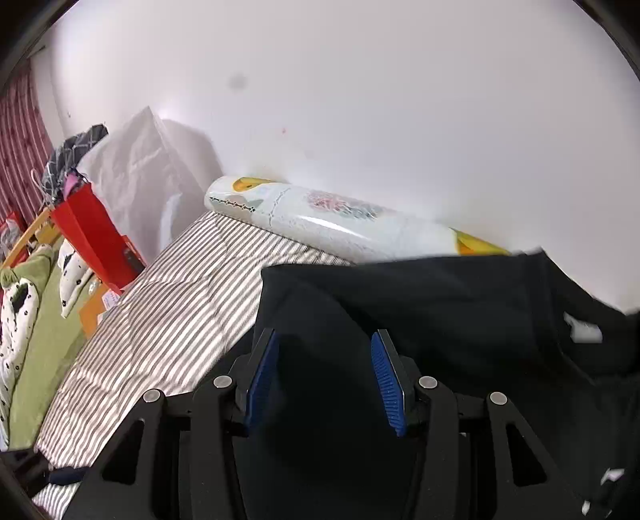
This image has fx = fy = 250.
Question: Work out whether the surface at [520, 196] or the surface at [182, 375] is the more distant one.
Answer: surface at [182, 375]

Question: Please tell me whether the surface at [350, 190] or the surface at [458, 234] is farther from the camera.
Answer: surface at [350, 190]

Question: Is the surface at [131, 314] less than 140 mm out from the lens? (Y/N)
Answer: N

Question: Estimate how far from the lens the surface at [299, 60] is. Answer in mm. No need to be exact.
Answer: 159

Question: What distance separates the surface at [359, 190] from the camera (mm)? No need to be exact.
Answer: 230

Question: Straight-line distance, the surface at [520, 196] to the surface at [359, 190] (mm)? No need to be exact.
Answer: 149

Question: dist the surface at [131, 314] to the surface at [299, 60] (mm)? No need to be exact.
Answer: 326

